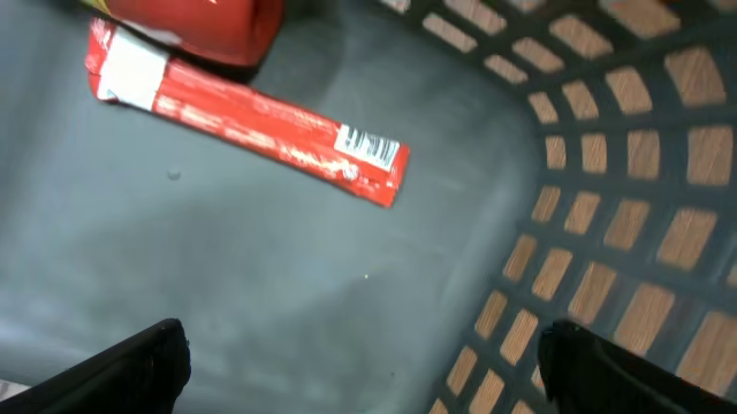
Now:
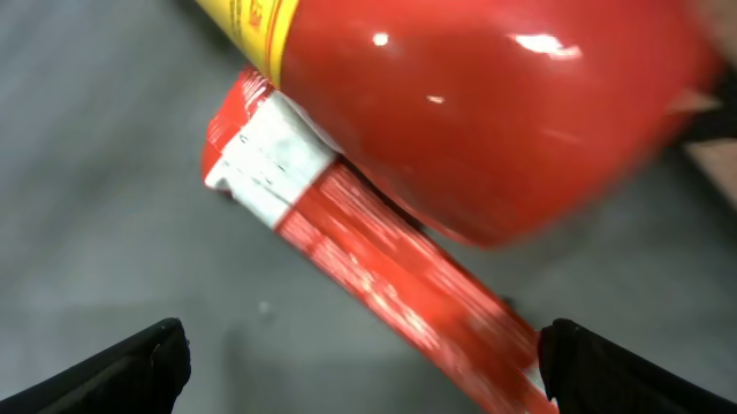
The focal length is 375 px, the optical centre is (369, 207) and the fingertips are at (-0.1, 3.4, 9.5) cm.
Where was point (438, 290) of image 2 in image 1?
[261, 112]
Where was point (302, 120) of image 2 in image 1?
[142, 34]
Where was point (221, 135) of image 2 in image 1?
[95, 64]
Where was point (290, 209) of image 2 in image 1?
[157, 94]
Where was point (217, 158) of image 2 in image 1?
[99, 79]
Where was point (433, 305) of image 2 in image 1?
[261, 122]
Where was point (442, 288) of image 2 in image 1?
[263, 111]
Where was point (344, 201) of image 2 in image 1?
[187, 79]
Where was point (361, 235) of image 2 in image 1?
[204, 95]
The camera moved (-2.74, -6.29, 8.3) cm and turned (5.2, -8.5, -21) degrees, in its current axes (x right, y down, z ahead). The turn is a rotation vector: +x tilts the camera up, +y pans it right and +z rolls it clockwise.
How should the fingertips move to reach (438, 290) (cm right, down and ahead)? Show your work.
Match in image 1: (261, 112)
Lens distortion: small
Without the rotation = (261, 112) rotated by (-5.2, 8.5, 21) degrees = (353, 128)
Parallax in y = 128 - 290 = -162 px
Pixels from centre = 128 - 207 = -79 px
Depth = (focal length × move down - pixels from centre × move ahead) / parallax = (375 × (-6.29) - (-79) × 8.3) / (-162) = (-2358.75 - (-655.7)) / (-162) = -1703.05 / (-162) = 10.5 cm
Right of the camera = (x - centre x) × depth / focal length = (438 - 369) × 10.5 / 375 = 1.9 cm
Down from the camera = (y - centre y) × depth / focal length = (290 - 207) × 10.5 / 375 = 2.3 cm
From the fingertips = (right, down, depth) - fingertips = (1.9, 2.3, 10.5) - (-0.1, 3.4, 9.5) = (2.0, -1.1, 1.0) cm
Between the fingers? maybe
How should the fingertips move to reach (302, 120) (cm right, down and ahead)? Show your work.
Match in image 1: (142, 34)
Lens distortion: small
Without the rotation = (142, 34) rotated by (-5.2, 8.5, 21) degrees = (280, 30)
Parallax in y = 30 - 120 = -90 px
Pixels from centre = 30 - 207 = -177 px
Depth = (focal length × move down - pixels from centre × move ahead) / parallax = (375 × (-6.29) - (-177) × 8.3) / (-90) = (-2358.75 - (-1469.1)) / (-90) = -889.65 / (-90) = 9.9 cm
Right of the camera = (x - centre x) × depth / focal length = (302 - 369) × 9.9 / 375 = -1.8 cm
Down from the camera = (y - centre y) × depth / focal length = (120 - 207) × 9.9 / 375 = -2.3 cm
From the fingertips = (right, down, depth) - fingertips = (-1.8, -2.3, 9.9) - (-0.1, 3.4, 9.5) = (-1.7, -5.7, 0.4) cm
Between the fingers? no
